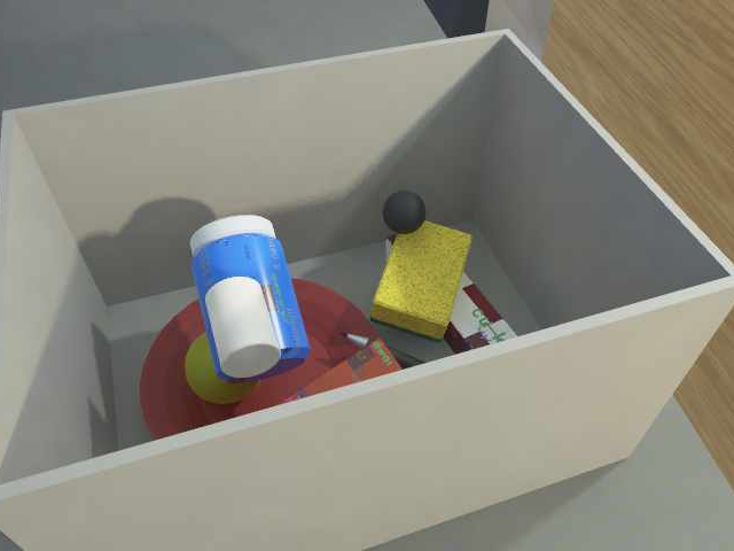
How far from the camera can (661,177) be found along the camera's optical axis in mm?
1074

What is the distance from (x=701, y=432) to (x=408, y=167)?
0.807 meters

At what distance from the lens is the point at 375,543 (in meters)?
0.470

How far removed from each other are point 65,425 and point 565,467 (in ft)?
1.162

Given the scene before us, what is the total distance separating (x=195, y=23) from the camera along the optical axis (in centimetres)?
99.3

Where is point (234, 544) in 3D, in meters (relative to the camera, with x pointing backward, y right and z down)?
(-0.387, -0.080, 0.162)

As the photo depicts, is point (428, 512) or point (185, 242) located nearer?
point (428, 512)

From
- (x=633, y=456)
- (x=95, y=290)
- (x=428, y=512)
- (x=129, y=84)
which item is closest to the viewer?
(x=428, y=512)

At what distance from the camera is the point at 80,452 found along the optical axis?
0.416 m

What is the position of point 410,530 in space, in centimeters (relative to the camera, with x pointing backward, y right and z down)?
(-47.4, 3.2, 19.0)

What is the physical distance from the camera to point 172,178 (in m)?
0.536

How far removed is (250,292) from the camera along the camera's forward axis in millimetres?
418

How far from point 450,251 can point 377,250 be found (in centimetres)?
10.6

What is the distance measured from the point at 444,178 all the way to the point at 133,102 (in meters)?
0.299

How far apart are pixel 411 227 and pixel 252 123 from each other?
162 mm

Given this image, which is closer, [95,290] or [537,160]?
[537,160]

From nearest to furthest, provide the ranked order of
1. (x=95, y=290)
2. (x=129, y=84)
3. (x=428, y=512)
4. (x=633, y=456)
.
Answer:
(x=428, y=512), (x=633, y=456), (x=95, y=290), (x=129, y=84)

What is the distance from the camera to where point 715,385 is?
1030 mm

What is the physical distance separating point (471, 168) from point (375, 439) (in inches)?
14.48

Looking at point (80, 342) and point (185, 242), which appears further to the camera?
point (185, 242)

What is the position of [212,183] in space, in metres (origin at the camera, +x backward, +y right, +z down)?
(-0.552, -0.133, -0.080)

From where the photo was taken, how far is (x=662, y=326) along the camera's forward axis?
0.359 m

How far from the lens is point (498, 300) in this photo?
62.4cm
